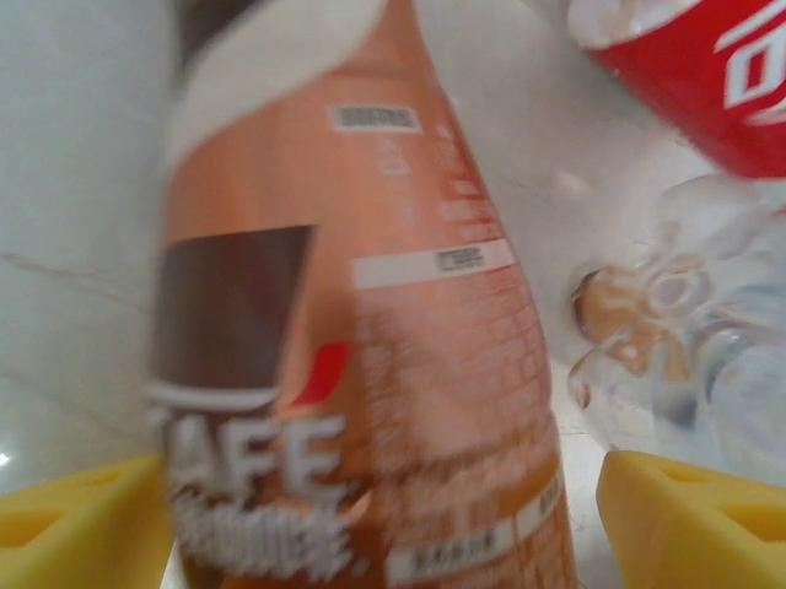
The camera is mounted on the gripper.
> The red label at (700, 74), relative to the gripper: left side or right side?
Right, I think.
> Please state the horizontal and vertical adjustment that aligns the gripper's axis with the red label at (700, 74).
Move 4.9 cm to the right and 7.1 cm up.
